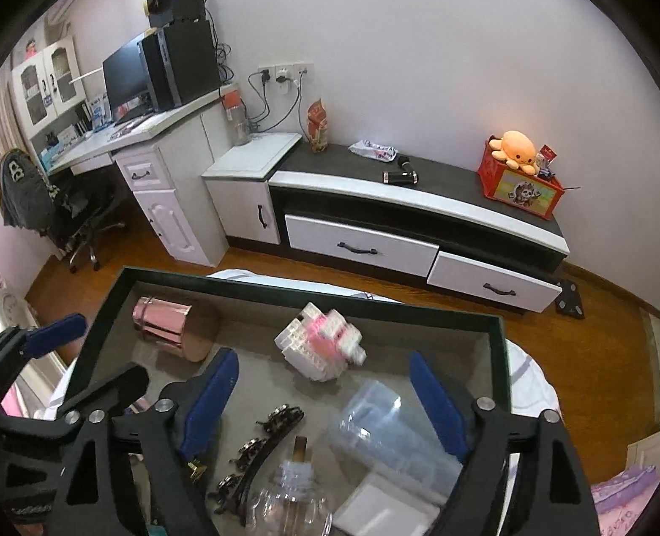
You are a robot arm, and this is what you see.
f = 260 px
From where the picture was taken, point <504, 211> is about 31 in away.
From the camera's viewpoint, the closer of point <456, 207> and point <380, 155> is point <456, 207>.
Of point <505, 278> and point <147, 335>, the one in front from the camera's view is point <147, 335>.
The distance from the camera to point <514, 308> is 37 in.
